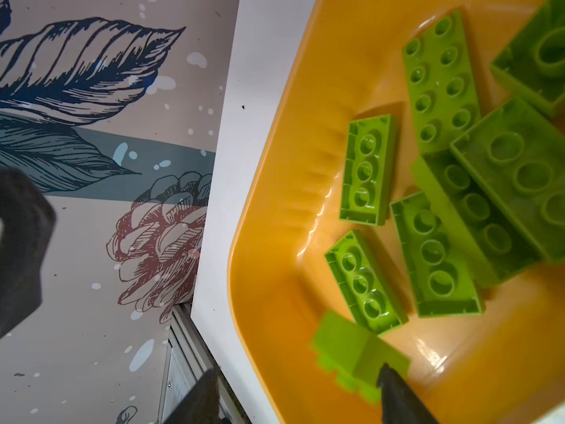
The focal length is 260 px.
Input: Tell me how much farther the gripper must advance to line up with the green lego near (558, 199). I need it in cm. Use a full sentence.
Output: In the gripper's forward direction, the gap from the tips to the green lego near (558, 199) measures 3.7 cm.
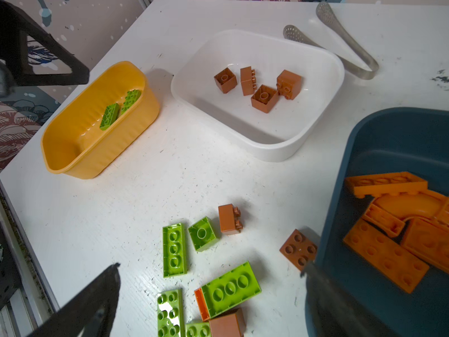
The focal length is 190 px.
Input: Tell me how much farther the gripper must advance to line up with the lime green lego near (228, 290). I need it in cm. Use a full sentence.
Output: In the gripper's forward direction, the gap from the tips to the lime green lego near (228, 290) measures 7.1 cm.
